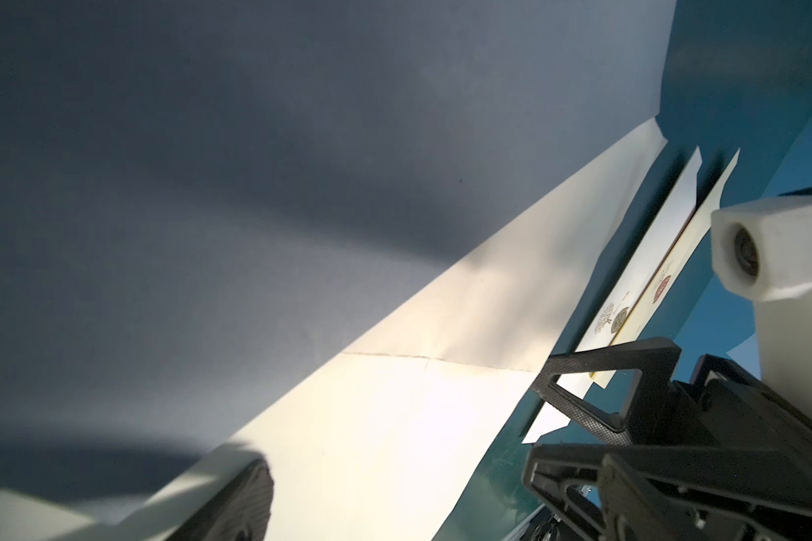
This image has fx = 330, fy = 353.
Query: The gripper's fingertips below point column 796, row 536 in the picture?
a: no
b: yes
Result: a
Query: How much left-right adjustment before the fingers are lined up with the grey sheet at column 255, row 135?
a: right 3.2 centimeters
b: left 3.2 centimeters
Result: b
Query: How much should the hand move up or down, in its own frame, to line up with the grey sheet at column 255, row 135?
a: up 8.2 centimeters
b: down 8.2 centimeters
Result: a
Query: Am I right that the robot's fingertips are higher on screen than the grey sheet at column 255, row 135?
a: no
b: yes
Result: a
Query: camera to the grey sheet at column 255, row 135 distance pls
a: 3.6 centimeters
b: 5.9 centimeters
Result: b
